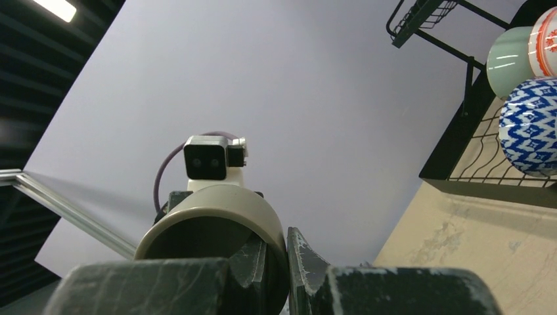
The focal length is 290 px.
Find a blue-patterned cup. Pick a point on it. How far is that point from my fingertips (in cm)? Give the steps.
Where the fingertips would meet: at (279, 231), depth ≈ 14.6 cm
Blue-patterned cup: at (529, 113), depth ≈ 29.7 cm
Ahead = object depth − fingertip depth = 29.7 − 14.6 = 15.1 cm
Right of the fingertips ≈ 26.1 cm
Down from the fingertips ≈ -8.7 cm
Straight-line distance = √(ahead² + right² + down²) = √(15.1² + 26.1² + (-8.7)²) = 31.4 cm
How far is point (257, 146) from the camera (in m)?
0.74
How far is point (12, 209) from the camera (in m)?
2.32
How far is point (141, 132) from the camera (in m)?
0.76
